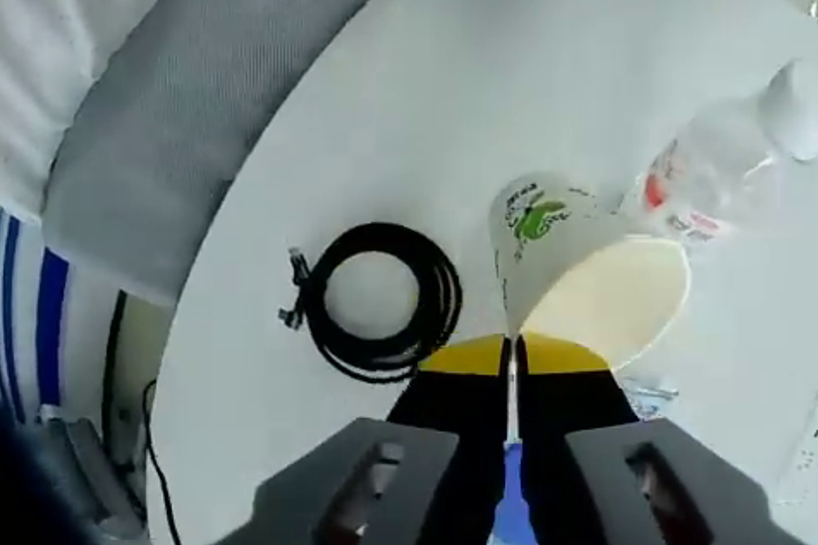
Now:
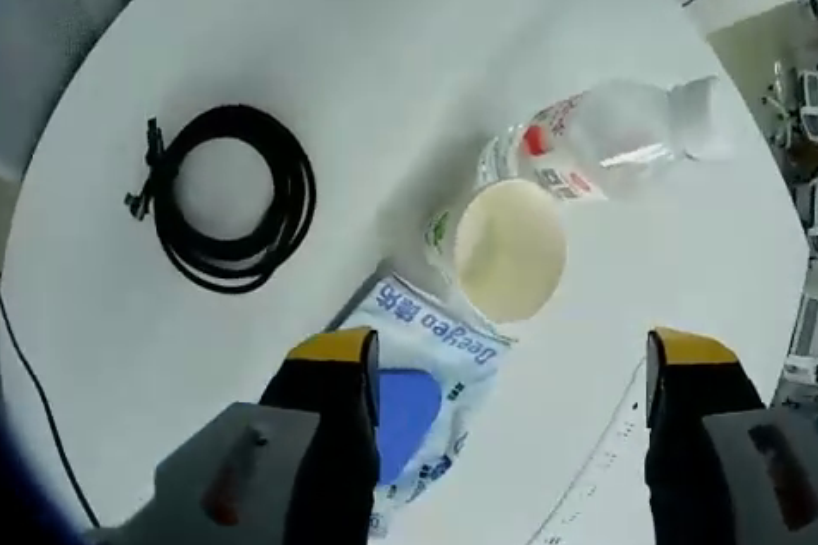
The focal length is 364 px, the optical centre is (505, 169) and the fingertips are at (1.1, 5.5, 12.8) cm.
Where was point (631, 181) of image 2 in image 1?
[752, 204]
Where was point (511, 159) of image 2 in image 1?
[639, 214]
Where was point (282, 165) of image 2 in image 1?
[422, 265]
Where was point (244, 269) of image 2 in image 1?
[402, 361]
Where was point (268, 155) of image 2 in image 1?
[407, 259]
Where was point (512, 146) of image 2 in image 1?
[638, 201]
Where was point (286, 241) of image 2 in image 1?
[438, 331]
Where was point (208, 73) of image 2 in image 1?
[337, 199]
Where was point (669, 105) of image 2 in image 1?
[760, 114]
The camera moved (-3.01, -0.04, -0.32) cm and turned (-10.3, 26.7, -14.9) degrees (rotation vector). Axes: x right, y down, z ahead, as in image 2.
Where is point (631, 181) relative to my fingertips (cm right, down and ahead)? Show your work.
Match in image 1: (752, 204)
Lens distortion: too large to triangulate
Depth ≈ 16.2 cm
Right of the camera ≈ 5.9 cm
Down from the camera ≈ 0.5 cm
Offset = (right, down, depth) - fingertips = (5.9, 0.5, 16.2) - (1.1, 5.5, 12.8) = (4.8, -5.0, 3.4) cm
Between the fingers? no
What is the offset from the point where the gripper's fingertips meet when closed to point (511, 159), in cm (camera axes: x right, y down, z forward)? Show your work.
Match in image 1: (639, 214)
Lens distortion: too large to triangulate
Depth ≈ 21.5 cm
Right of the camera = (x - centre x) × depth / focal length = (511 - 505) × 21.5 / 364 = 0.4 cm
Down from the camera = (y - centre y) × depth / focal length = (159 - 169) × 21.5 / 364 = -0.6 cm
Offset = (right, down, depth) - fingertips = (0.4, -0.6, 21.5) - (1.1, 5.5, 12.8) = (-0.7, -6.1, 8.7) cm
Between the fingers? no
